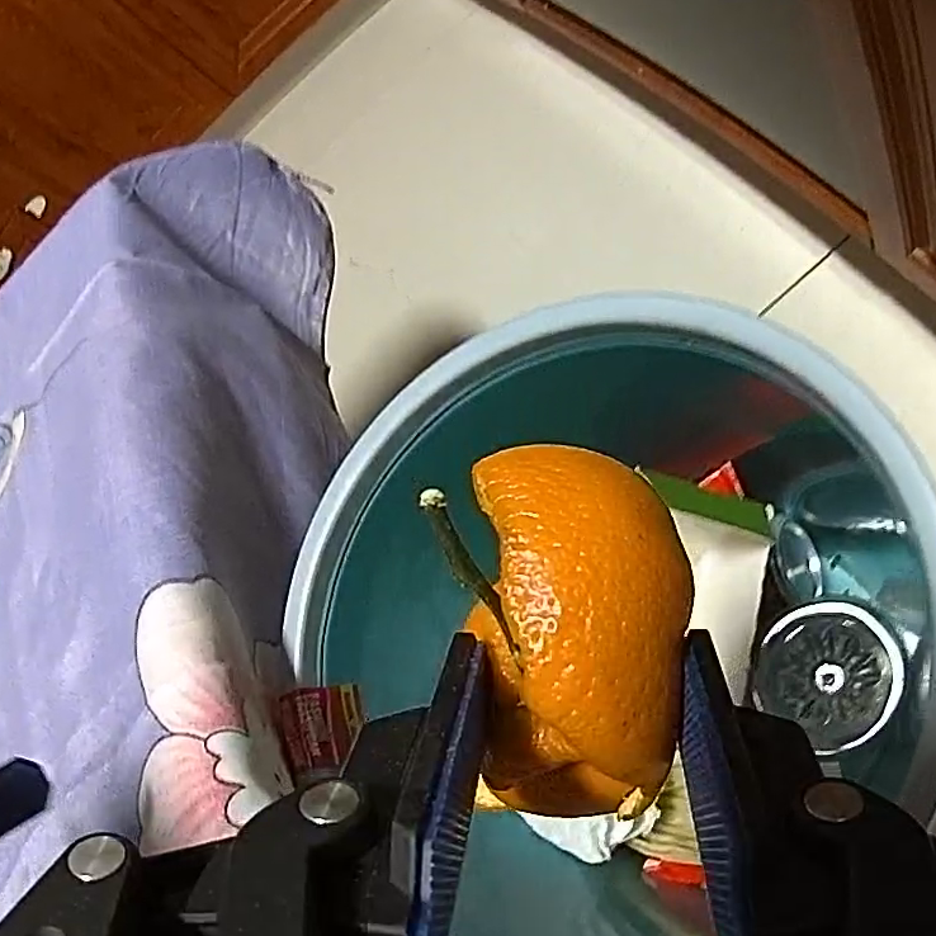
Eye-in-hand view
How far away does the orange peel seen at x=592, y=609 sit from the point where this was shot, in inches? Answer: 4.2 inches
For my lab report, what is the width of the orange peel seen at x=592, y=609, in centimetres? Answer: 3.3 centimetres
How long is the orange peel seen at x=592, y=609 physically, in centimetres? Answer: 5.9 centimetres
